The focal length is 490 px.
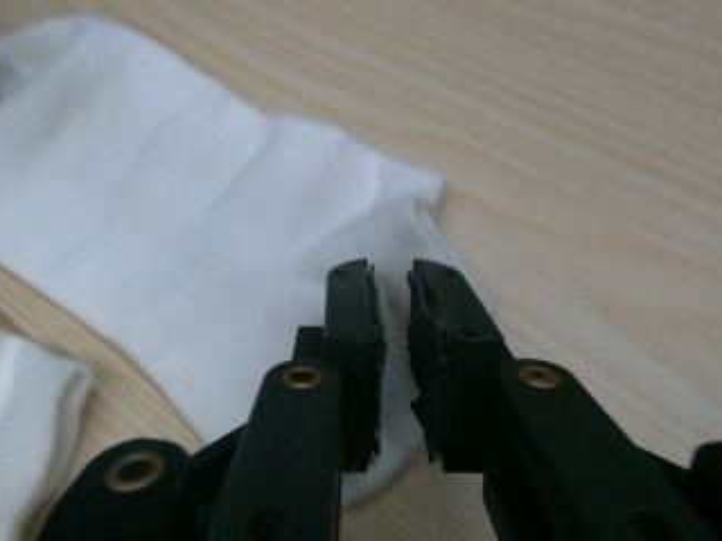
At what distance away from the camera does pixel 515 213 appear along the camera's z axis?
14.0 cm

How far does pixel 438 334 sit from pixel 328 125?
9.8cm

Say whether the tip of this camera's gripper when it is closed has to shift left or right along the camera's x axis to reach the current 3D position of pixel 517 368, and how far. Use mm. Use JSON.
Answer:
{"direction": "right", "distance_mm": 17}

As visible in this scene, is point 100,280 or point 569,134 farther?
point 569,134

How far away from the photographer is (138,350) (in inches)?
4.62

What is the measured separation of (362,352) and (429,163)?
89mm

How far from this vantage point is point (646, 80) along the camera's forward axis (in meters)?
0.168

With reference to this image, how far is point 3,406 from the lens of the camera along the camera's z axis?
0.104 meters

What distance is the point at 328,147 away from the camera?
14.0 cm

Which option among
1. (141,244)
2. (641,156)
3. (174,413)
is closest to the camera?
(174,413)

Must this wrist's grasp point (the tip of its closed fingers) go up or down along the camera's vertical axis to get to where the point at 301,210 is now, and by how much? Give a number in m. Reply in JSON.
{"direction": "up", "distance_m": 0.022}

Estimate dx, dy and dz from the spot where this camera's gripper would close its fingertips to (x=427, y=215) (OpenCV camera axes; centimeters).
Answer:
(1.2, -2.1, 1.5)

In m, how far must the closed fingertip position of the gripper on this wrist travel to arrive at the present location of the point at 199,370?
0.047

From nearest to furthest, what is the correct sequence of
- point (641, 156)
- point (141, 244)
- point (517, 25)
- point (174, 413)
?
1. point (174, 413)
2. point (141, 244)
3. point (641, 156)
4. point (517, 25)

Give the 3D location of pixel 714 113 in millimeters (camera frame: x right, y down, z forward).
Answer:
(114, -51, 161)

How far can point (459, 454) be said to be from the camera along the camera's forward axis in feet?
0.246

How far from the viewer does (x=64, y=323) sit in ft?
0.394

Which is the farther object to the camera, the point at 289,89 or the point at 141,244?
the point at 289,89

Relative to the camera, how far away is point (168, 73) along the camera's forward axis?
0.163 meters

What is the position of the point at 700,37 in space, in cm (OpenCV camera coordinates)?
(12.3, -8.4, 17.9)

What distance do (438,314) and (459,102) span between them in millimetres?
103

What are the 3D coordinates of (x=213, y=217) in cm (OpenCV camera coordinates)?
(-3.8, -1.4, 12.4)

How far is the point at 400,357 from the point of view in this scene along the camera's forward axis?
98 millimetres

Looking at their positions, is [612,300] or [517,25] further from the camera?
[517,25]

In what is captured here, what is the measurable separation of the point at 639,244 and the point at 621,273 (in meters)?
0.012

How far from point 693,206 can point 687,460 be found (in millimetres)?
73

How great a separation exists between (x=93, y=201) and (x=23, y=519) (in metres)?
0.083
